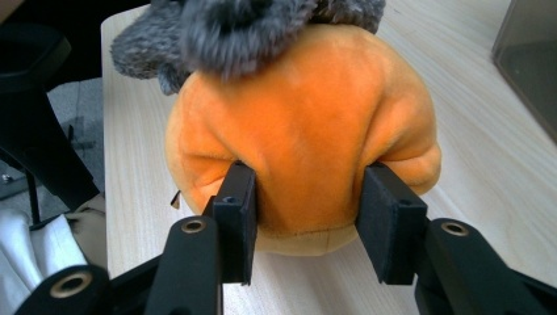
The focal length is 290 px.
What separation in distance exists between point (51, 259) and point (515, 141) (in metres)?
0.415

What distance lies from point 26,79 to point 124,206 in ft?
0.537

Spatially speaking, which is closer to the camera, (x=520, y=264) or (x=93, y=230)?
(x=520, y=264)

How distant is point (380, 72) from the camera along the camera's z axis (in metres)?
0.084

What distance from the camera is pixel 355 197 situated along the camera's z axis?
9.4cm

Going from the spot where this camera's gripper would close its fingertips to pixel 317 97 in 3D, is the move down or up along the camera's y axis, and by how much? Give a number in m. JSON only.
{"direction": "up", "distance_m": 0.024}

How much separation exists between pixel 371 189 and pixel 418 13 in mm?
323

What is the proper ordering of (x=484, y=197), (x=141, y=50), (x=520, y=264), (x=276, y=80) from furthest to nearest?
(x=484, y=197), (x=520, y=264), (x=141, y=50), (x=276, y=80)

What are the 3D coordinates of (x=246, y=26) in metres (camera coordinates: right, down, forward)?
(-0.009, -0.035, 0.076)

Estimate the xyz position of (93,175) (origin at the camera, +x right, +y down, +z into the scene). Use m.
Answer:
(-0.717, 0.069, 1.102)

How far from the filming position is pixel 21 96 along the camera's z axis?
293 mm

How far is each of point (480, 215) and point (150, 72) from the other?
0.685 ft

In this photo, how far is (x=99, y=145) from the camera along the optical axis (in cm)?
119.8

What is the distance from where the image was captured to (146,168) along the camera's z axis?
0.240 meters

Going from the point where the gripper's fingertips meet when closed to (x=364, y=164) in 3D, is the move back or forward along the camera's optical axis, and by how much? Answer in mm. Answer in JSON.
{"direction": "back", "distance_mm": 22}

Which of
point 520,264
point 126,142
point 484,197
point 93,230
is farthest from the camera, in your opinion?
point 93,230

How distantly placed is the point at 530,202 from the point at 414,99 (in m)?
0.159

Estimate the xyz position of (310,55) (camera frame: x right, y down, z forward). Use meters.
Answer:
(0.009, -0.029, 0.081)

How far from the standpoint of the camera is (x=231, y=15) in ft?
0.244

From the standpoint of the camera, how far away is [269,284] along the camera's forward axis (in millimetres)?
174

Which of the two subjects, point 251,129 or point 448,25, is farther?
point 448,25

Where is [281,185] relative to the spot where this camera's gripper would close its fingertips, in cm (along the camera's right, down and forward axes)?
(-0.8, 0.2, -2.4)

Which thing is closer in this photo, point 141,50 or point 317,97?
point 317,97

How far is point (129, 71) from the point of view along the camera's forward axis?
0.131 meters

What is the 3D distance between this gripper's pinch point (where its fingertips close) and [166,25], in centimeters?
8.0

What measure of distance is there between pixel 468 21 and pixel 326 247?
12.87 inches

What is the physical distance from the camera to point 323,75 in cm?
8.1
